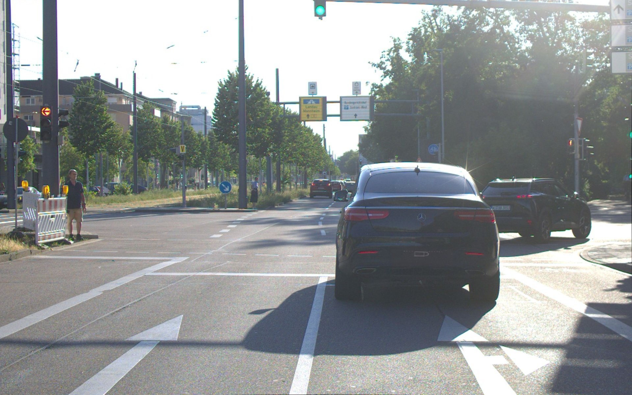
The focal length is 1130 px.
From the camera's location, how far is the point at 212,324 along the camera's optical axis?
38.9 ft

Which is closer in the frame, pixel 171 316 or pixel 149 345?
pixel 149 345

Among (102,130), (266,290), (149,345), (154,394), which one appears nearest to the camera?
(154,394)

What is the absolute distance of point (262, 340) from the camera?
10.8m

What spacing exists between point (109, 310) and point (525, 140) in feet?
161

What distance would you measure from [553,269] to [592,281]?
2505mm

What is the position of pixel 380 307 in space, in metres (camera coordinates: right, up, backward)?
(0.80, -1.36, -13.52)

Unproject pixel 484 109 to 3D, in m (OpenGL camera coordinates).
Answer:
(10.02, 4.94, -66.44)

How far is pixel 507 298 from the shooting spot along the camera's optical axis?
13468 mm

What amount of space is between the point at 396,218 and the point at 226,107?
49.9m

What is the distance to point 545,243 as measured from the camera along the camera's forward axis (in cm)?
2669

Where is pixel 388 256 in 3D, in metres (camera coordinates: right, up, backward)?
(0.84, -0.71, -12.68)

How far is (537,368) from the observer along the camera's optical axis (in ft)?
30.0

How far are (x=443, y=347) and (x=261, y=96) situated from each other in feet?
169

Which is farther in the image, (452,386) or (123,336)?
(123,336)

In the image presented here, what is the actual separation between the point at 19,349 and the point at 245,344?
204cm

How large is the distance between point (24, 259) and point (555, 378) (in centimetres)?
1447

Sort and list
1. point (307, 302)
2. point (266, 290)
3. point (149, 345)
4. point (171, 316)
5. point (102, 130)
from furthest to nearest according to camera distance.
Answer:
point (102, 130), point (266, 290), point (307, 302), point (171, 316), point (149, 345)

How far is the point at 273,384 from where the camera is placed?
333 inches

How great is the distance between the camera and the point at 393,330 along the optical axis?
11.4 metres

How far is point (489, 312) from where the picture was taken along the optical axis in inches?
510

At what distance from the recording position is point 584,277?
17918 mm
